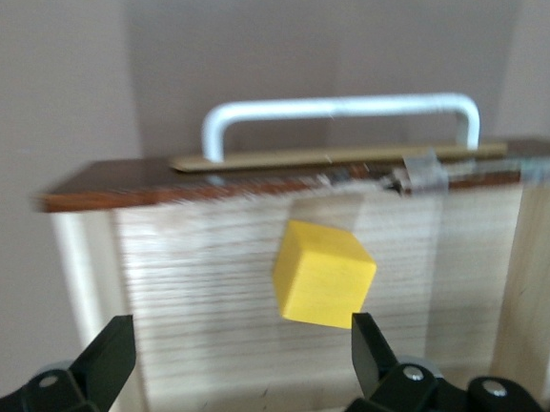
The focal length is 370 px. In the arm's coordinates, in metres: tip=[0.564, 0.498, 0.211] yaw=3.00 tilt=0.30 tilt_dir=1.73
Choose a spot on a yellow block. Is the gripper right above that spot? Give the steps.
Yellow block: at (323, 270)
Going straight down, the gripper lands at: (236, 217)
Error right in the image ≈ 0.049 m
Error up in the image ≈ -0.012 m
Image right, in the arm's axes = (cos(yaw), sin(yaw)) = (cos(3.00), sin(3.00)) = (-0.990, 0.141)
Image up, in the arm's axes = (-sin(yaw), cos(yaw)) = (-0.141, -0.990)
Move = error right * image right + error up * image up = 0.049 * (-0.990, 0.141) + (-0.012) * (-0.141, -0.990) = (-0.047, 0.019) m
Goal = tip + move = (0.564, 0.498) + (-0.047, 0.019) = (0.517, 0.517) m
Distance to move = sqrt((-0.047)^2 + 0.019^2) = 0.051 m
Lined up (within 0.02 m)? 0.051 >= 0.02, so no
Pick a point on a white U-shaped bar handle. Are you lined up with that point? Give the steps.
White U-shaped bar handle: at (225, 113)
Going straight down, the gripper lands at: (236, 217)
Error right in the image ≈ -0.004 m
Error up in the image ≈ 0.076 m
Image right, in the arm's axes = (cos(yaw), sin(yaw)) = (cos(3.00), sin(3.00)) = (-0.990, 0.141)
Image up, in the arm's axes = (-sin(yaw), cos(yaw)) = (-0.141, -0.990)
Move = error right * image right + error up * image up = -0.004 * (-0.990, 0.141) + 0.076 * (-0.141, -0.990) = (-0.007, -0.076) m
Goal = tip + move = (0.564, 0.498) + (-0.007, -0.076) = (0.557, 0.422) m
Distance to move = sqrt((-0.007)^2 + (-0.076)^2) = 0.076 m
Lined up (within 0.02 m)? 0.076 >= 0.02, so no
